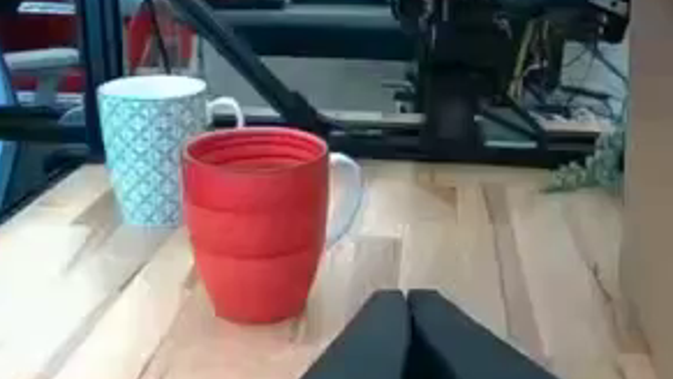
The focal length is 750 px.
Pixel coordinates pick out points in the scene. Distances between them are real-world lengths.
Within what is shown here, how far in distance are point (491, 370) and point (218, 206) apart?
0.353 meters

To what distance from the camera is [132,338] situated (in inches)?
17.26

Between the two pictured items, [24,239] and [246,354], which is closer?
[246,354]

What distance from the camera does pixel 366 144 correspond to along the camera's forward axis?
76.4 cm

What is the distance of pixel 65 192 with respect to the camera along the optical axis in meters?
0.659

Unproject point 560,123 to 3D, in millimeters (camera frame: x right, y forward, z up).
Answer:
(237, 791, 69)

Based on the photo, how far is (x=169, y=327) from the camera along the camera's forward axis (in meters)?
0.451

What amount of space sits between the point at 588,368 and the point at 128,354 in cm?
25.6

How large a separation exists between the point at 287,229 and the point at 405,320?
341 mm

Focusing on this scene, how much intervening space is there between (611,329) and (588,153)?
32.6cm

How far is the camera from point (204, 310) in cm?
46.9

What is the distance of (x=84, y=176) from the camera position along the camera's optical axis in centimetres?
69.8

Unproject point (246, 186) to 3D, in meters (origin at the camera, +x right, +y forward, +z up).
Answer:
(-0.049, 0.413, 0.002)

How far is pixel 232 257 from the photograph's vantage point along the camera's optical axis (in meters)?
0.433

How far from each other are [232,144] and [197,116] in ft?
0.428

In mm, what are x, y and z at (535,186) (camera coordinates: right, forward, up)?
(183, 687, 3)

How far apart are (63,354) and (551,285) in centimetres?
31.1

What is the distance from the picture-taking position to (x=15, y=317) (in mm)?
460

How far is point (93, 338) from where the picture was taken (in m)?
0.439
